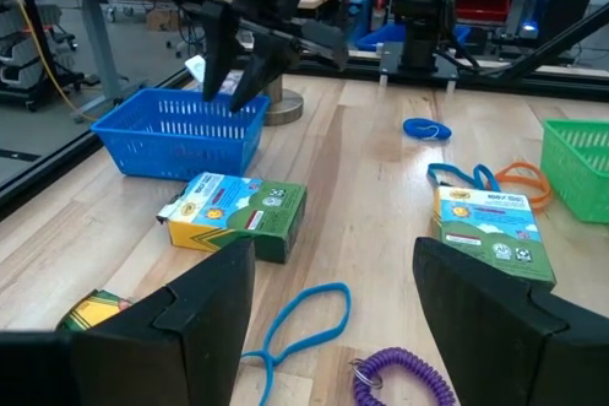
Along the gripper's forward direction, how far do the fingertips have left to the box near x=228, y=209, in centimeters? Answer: It's 19.8 centimeters.
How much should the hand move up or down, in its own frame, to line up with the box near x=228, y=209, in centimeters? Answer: The up/down move of the end effector in its own frame that lines it up with the box near x=228, y=209 is 6.9 centimeters down.
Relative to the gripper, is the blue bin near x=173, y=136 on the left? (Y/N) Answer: Y
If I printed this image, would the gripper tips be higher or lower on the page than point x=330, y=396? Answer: In the image, the gripper tips appear higher than point x=330, y=396.
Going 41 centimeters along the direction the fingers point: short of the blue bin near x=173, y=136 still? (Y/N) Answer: N
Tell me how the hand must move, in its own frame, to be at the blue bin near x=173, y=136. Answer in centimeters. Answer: Go 12.6 centimeters to the left, 2.2 centimeters down and 25.5 centimeters forward.
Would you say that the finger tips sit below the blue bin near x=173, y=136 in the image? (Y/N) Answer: Y.
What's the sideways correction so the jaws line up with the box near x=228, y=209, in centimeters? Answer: Estimate: 6.9 centimeters to the left.
